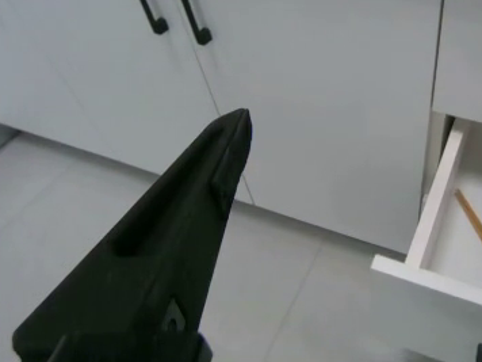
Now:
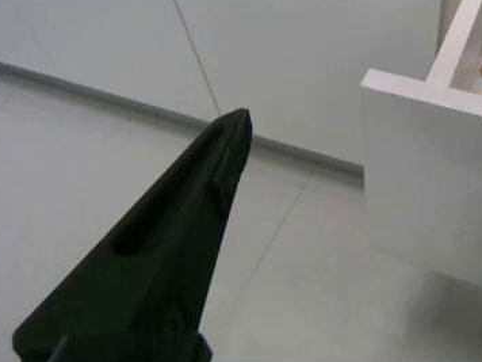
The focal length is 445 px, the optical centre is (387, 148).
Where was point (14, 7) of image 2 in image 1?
[87, 113]
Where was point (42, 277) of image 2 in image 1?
hidden
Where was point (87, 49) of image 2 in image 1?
[145, 146]
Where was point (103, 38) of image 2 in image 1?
[160, 141]
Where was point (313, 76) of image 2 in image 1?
[329, 184]
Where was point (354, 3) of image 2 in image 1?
[362, 146]
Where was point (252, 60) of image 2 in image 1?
[282, 169]
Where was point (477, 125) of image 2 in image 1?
[440, 298]
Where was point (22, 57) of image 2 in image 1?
[86, 143]
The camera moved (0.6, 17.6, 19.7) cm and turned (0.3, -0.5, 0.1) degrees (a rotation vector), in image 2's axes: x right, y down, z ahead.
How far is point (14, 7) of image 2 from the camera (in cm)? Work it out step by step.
Same point in image 1: (87, 113)
Lens distortion: small
With the camera's turn undone = (87, 113) rotated by (-0.3, 0.5, -0.1) degrees = (93, 116)
Parallax in y = 116 - 7 = 109 px
Pixels from centre = 116 - 148 = -32 px
Depth = (focal length * move down - pixels from centre * move ahead) / parallax = (445 * 17.6 - (-32) * 19.7) / 109 = (7832 - (-630.4)) / 109 = 8462.4 / 109 = 77.6 cm
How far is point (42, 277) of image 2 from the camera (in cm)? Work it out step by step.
Same point in image 1: hidden, so can't triangulate
Depth ≈ 72.8 cm
